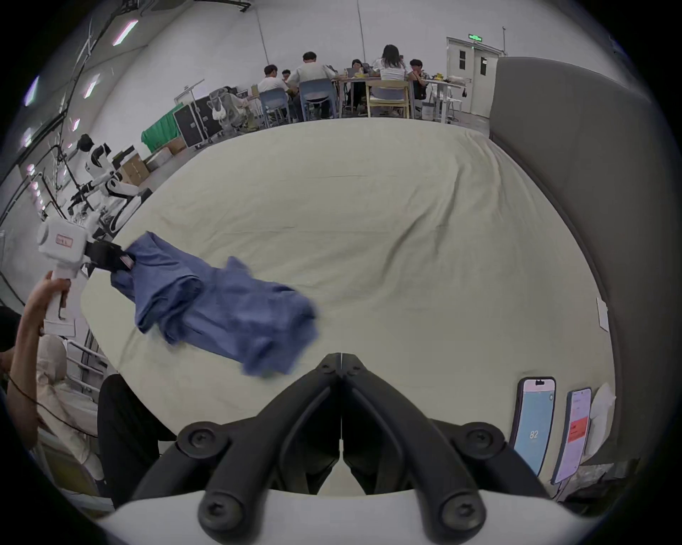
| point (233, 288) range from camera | 0.305 metres |
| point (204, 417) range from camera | 0.199 metres |
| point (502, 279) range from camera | 0.277 metres |
